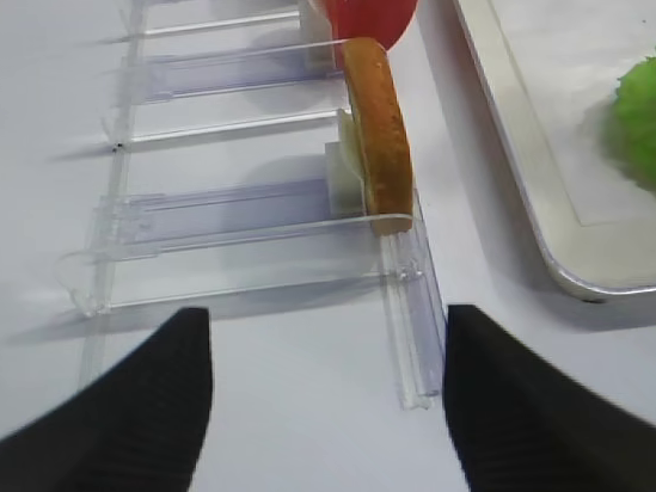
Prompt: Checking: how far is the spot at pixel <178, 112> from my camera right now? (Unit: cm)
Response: 36.3 cm

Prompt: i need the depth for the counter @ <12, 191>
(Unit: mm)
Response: 345 mm

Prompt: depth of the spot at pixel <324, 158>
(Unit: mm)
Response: 340 mm

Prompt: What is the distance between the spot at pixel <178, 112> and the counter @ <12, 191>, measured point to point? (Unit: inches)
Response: 4.2 in

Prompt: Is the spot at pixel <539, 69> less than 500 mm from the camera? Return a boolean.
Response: True

